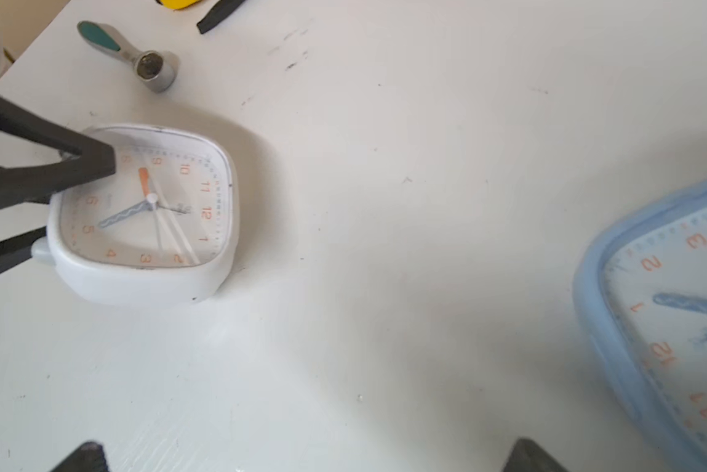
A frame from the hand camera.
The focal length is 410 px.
Q: Width of the white alarm at (x=143, y=231) please. Give it in inches. Tell me briefly.
A: The white alarm at (x=143, y=231) is approximately 3.7 inches in width.
